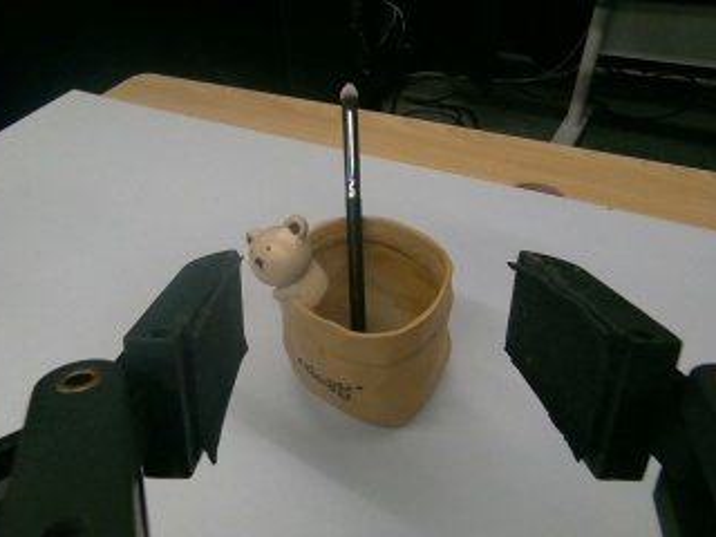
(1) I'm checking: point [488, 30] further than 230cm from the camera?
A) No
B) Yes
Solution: A
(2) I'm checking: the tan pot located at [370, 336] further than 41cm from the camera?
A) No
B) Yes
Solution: A
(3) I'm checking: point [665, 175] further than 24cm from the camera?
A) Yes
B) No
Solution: A
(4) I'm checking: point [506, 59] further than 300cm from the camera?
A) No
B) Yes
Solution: A
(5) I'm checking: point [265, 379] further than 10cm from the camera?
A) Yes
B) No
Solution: A
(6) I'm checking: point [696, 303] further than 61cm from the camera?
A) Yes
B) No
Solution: B
